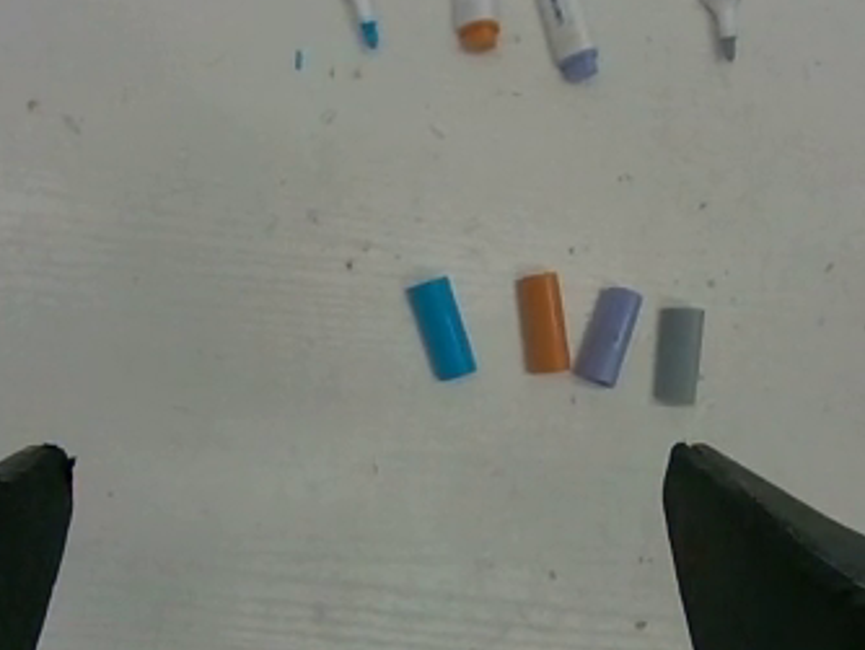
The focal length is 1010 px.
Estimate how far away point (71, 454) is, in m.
0.284
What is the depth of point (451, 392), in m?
0.309
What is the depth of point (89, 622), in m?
0.282
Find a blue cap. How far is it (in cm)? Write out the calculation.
Position in the image: (433, 304)
Edge pixels: (427, 284), (458, 377)
Apparent size = √((458 − 427)² + (377 − 284)²) = 98 px
Real size ≈ 2.9 cm
Depth = focal length × real size ÷ apparent size = 1010 × 2.9 ÷ 98 = 29.9 cm
